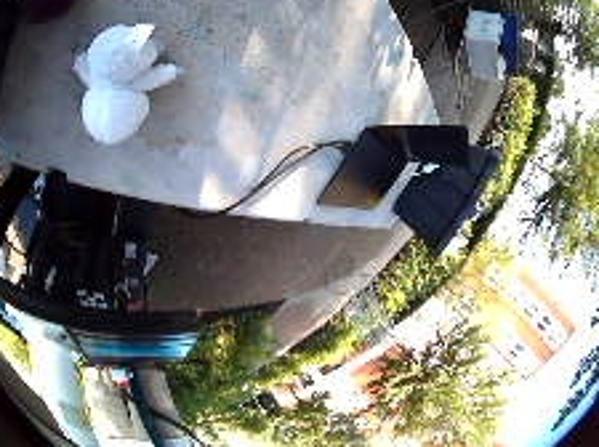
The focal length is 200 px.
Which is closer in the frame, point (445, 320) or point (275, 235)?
point (275, 235)

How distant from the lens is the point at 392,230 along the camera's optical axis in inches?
112.66

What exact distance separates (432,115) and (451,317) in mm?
5697

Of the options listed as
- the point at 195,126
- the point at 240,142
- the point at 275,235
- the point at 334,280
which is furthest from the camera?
the point at 334,280

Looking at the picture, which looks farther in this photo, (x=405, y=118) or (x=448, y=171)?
(x=448, y=171)

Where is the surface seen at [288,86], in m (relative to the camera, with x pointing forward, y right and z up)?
(0.282, -0.019, 0.226)

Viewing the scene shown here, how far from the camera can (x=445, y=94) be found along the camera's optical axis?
1323 mm

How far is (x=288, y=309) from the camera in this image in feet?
8.950

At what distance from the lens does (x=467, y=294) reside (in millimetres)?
4017

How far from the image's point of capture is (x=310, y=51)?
9.89 inches

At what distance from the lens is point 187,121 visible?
0.247m

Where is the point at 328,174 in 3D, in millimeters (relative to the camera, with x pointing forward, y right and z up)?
(503, 76, 124)

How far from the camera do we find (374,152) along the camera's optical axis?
0.518 m

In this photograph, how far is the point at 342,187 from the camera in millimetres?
551

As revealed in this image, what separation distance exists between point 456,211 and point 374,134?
494mm

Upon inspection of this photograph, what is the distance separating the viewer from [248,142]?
327mm

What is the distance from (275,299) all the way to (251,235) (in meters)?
1.210

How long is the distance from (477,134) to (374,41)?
4216 millimetres

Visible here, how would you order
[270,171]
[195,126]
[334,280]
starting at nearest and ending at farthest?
1. [195,126]
2. [270,171]
3. [334,280]

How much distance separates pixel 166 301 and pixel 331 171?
157.0cm

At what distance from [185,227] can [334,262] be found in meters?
1.741

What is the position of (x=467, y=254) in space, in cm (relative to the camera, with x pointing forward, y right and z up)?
(406.6, 405.9, -99.9)

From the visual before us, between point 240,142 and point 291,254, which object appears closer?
point 240,142
